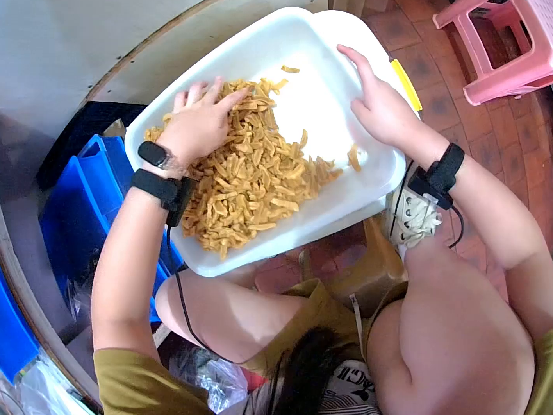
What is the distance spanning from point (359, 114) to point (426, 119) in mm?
549

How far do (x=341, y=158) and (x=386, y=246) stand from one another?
0.251 m

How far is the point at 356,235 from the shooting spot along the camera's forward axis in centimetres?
74.6

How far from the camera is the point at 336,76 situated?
0.382m

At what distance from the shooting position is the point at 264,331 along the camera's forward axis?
392mm

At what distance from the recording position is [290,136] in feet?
1.428

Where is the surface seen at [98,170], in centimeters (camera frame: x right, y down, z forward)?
(-40.8, -8.4, 43.3)

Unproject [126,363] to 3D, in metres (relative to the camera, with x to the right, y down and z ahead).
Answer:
(-0.145, 0.153, 0.162)

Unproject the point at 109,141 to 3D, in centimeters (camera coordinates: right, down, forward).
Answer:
(-39.6, -15.7, 45.3)

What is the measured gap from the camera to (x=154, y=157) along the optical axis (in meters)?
0.231

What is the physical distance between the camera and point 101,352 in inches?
6.22

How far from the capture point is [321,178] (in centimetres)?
43.1

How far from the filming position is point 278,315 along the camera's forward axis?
42.5 cm

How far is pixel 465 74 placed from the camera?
0.553m
